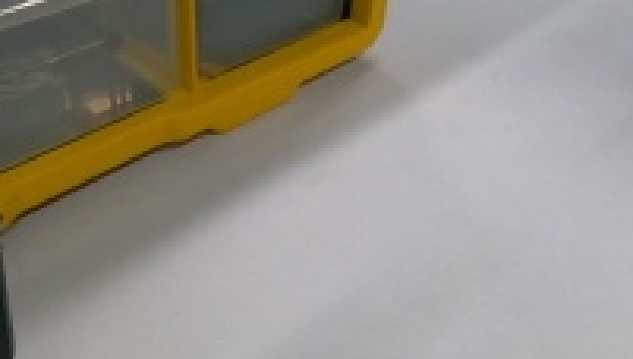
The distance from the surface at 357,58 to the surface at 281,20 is 7.3 cm.
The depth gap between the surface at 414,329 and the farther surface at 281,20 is 9.9 cm.
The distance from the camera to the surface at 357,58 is 42.1 cm.
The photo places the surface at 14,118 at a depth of 26.7 cm.
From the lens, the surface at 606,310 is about 28.0 cm away.
